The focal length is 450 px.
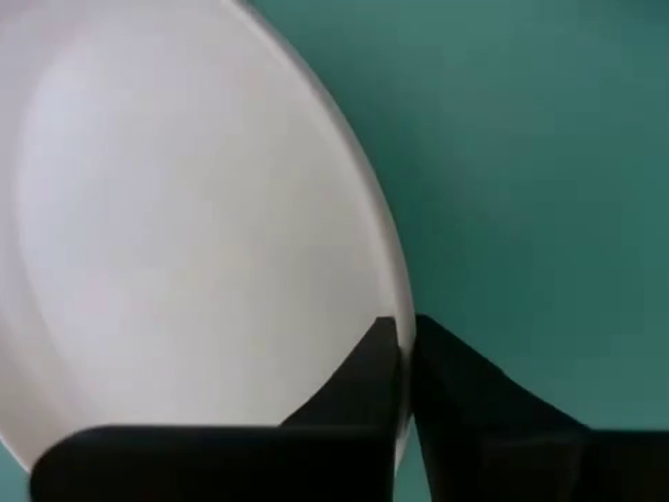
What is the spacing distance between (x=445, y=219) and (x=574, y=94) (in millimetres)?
48

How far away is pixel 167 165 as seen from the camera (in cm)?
14.3

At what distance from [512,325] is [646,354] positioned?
36mm

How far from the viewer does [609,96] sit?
0.114 metres

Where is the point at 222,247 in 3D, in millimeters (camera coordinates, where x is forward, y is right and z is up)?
(144, -35, 1)

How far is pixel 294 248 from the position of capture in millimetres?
130

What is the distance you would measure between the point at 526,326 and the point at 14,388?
0.195m

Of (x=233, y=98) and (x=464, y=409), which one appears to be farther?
(x=233, y=98)

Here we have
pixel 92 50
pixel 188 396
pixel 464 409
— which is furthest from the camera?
pixel 188 396

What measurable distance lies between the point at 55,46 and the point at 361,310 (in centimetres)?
12.3

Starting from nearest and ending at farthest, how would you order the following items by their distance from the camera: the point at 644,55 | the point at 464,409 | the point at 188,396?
the point at 464,409 → the point at 644,55 → the point at 188,396

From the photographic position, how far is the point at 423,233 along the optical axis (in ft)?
0.456

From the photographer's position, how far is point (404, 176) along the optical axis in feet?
0.453

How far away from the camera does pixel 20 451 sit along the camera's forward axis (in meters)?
0.179

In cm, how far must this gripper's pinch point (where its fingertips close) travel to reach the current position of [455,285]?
3.8

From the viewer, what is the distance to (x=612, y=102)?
0.372 ft

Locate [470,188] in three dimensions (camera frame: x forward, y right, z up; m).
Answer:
(0.131, 0.040, 0.018)

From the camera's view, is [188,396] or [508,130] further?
[188,396]

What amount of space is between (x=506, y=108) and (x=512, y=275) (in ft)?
0.157

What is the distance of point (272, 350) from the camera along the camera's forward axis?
0.470ft

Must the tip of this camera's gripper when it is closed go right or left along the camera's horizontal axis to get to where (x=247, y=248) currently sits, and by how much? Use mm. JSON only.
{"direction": "left", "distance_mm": 42}

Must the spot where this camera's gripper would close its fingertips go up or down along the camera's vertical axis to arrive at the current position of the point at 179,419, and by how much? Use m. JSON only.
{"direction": "down", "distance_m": 0.041}

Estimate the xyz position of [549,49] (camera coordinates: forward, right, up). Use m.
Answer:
(0.117, 0.057, 0.054)

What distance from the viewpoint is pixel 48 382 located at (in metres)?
0.187

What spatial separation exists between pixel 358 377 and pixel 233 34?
0.091m

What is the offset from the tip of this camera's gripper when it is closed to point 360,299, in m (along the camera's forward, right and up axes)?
(0.013, -0.009, 0.007)

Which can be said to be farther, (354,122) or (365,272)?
(354,122)
